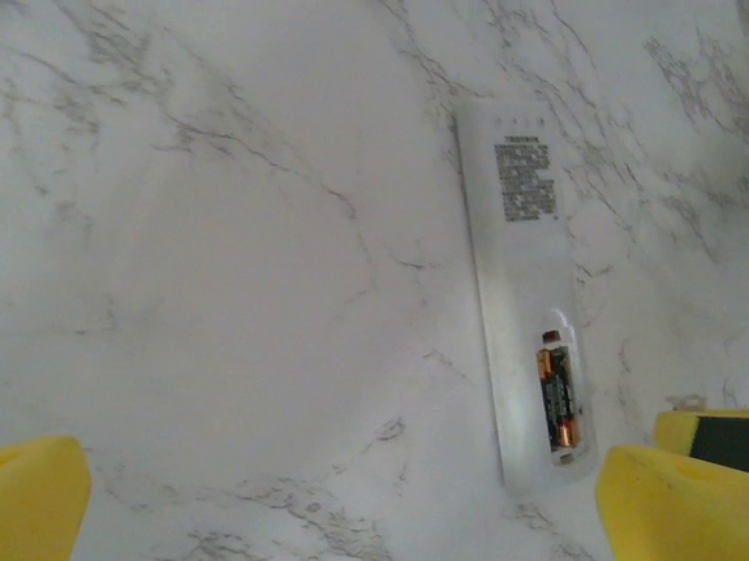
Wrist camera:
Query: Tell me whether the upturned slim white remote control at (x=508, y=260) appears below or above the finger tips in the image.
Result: Above
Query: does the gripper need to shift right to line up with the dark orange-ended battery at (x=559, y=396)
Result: Yes
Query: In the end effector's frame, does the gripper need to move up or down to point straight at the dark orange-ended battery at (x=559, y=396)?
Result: Down
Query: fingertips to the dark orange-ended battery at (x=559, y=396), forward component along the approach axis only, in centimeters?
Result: About 11.4 centimetres
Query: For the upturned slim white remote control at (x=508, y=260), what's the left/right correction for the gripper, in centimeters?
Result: Right by 7.0 centimetres
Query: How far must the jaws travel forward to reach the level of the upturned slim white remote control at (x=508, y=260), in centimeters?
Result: About 13.5 centimetres
